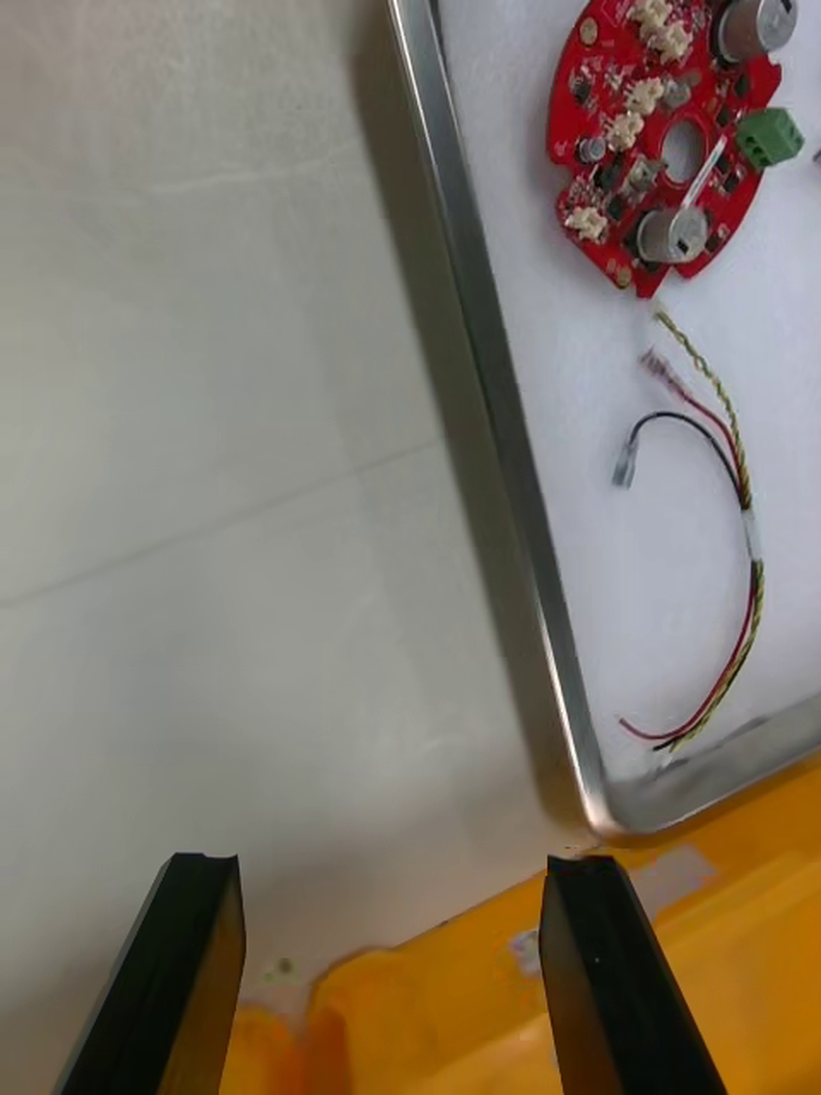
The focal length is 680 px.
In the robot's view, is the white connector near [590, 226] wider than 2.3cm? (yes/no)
No.
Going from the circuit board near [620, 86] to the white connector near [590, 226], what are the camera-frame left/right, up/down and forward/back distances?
Left 0.7cm, then down 4.0cm, then forward 0.6cm.
